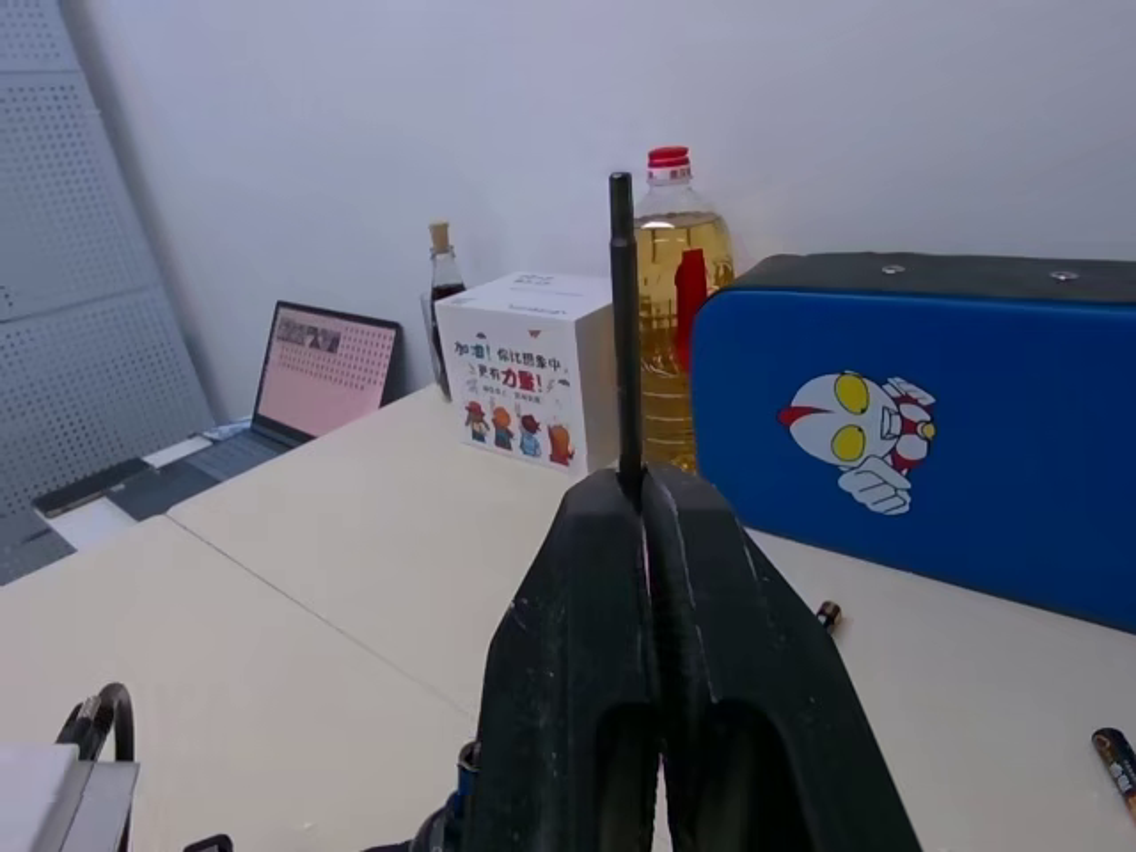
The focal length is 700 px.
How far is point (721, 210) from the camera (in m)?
0.56
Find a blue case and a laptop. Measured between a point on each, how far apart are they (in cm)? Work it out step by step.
Blue case: at (913, 412), depth ~ 40.1 cm
Laptop: at (325, 371), depth ~ 106.2 cm
Gap across the image ~ 56.5 cm
Depth gap = 106.2 - 40.1 = 66.1 cm
Distance = sqrt(gap across the image**2 + depth gap**2) = sqrt(56.5**2 + 66.1**2) = 87.0 cm
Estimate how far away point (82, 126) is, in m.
1.24
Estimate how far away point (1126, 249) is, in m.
0.41
